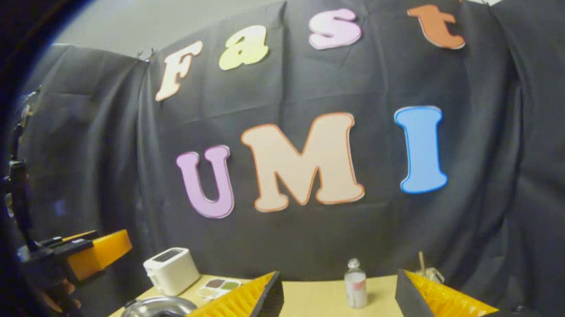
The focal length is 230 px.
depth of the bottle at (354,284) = 49.0 cm
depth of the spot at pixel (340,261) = 68.9 cm
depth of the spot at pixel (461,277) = 54.8 cm
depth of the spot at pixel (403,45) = 61.5 cm
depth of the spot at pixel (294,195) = 72.0 cm
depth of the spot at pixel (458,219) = 55.9 cm
